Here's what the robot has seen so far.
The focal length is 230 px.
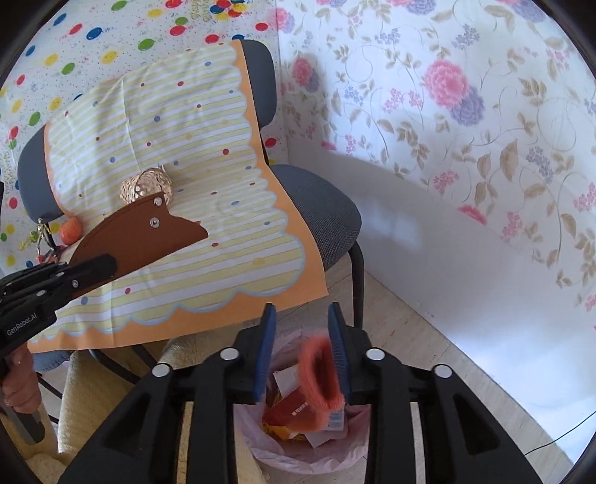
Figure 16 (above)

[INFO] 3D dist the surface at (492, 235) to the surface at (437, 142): 24.3 centimetres.
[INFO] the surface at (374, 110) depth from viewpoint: 48.9 centimetres.
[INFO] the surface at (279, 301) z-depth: 25.9 centimetres.
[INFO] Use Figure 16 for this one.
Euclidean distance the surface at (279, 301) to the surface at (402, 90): 52.3 centimetres.
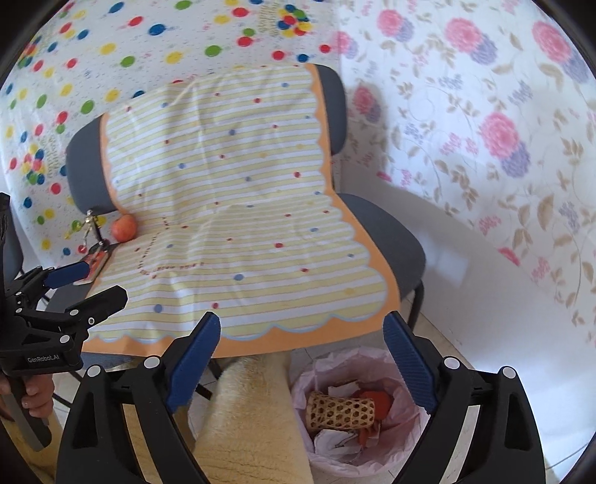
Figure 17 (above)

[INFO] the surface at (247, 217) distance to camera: 49.6 centimetres.
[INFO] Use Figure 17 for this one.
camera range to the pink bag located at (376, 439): 37.2 centimetres.
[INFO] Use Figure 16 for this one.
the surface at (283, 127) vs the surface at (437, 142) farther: The surface at (283, 127).
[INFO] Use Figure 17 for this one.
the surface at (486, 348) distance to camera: 50.7 centimetres.
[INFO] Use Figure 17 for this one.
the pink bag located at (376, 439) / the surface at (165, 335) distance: 48.8 centimetres.
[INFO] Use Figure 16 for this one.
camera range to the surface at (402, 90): 39.3 centimetres.
